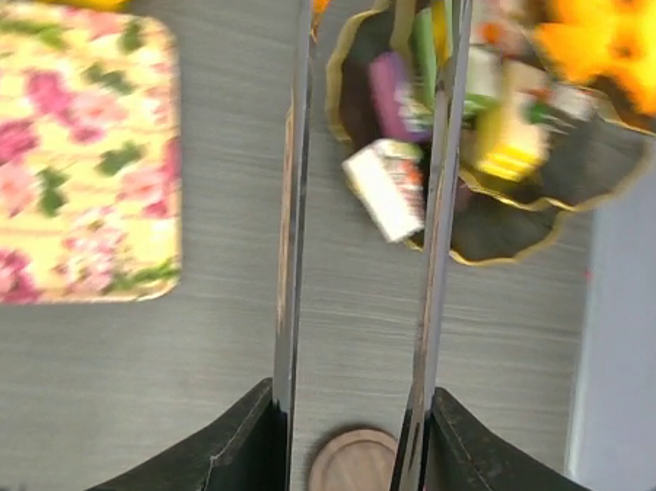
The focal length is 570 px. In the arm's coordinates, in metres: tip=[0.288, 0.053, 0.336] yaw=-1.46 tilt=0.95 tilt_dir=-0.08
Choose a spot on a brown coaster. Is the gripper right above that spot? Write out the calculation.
Brown coaster: pixel (352, 469)
Going straight down, the gripper lands at: (257, 368)
Error right in the image ≈ 0.076 m
Error up in the image ≈ -0.083 m
Image right, in the arm's axes = (cos(yaw), sin(yaw)) = (cos(-1.46), sin(-1.46)) = (0.111, -0.994)
Image up, in the arm's axes = (-sin(yaw), cos(yaw)) = (0.994, 0.111)
Move = error right × image right + error up × image up = 0.076 × (0.111, -0.994) + (-0.083) × (0.994, 0.111) = (-0.074, -0.085) m
Target = tip + move = (0.288, 0.053) + (-0.074, -0.085) = (0.214, -0.032) m
Distance to move = √((-0.074)² + (-0.085)²) = 0.113 m
Lined up (within 0.02 m)? 0.113 ≥ 0.02, so no
